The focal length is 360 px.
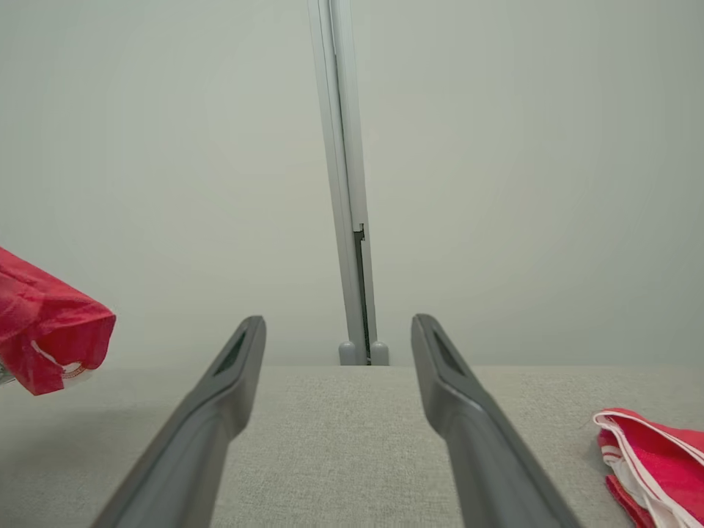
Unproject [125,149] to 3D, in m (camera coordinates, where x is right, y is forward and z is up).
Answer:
(-0.479, 0.752, 0.243)

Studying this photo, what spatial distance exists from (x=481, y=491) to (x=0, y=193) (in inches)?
46.61

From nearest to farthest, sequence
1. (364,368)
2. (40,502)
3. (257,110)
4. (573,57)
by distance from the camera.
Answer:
(40,502) → (364,368) → (573,57) → (257,110)

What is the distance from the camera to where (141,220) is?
78.8 centimetres

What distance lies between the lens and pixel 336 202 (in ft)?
2.358

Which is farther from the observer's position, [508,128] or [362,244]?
[362,244]

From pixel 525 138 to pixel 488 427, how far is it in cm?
67.1

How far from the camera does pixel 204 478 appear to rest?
0.203ft

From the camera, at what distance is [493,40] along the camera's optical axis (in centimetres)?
60.9

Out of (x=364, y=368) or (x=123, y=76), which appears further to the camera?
(x=123, y=76)

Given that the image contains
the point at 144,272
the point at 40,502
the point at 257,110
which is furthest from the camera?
the point at 144,272

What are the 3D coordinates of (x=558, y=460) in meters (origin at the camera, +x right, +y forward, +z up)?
(0.159, 0.270, -0.151)

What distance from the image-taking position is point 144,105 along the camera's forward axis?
0.723 meters

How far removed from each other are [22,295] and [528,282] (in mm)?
729

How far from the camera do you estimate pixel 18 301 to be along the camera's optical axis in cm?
23.4

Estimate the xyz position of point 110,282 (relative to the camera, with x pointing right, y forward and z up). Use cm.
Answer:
(-58.9, 84.3, -4.5)

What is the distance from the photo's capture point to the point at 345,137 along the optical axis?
686 millimetres

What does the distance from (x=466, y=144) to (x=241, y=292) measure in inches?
21.29

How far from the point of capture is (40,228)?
83.2 centimetres

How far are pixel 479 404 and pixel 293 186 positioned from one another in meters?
0.687

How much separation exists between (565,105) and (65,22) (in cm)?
94.5

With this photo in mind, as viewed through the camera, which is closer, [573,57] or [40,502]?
[40,502]

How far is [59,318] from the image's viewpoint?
0.273 m
